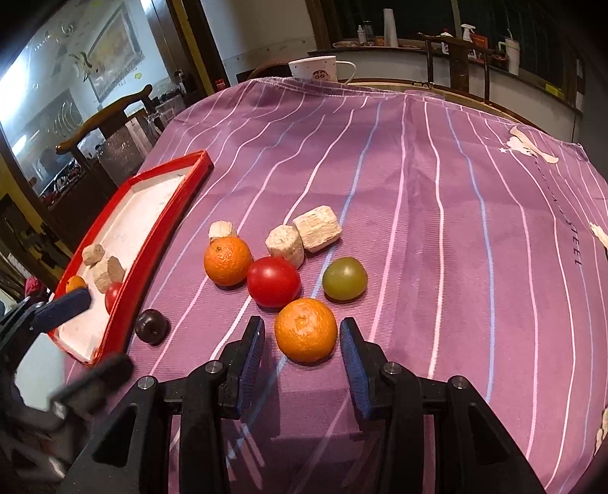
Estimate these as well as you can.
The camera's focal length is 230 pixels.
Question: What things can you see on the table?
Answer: Small oranges, tomatoes, green and dark round fruits, pale chunks, a red-rimmed tray, a mug

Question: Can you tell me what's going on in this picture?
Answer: A black robotic gripper is positioned around a small item on a cloth-covered table in a room with wooden chairs.

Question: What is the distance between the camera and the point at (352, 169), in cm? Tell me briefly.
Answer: Roughly 21.7 centimetres.

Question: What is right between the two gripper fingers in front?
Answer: A small orange fruit is between the two gripper fingers.

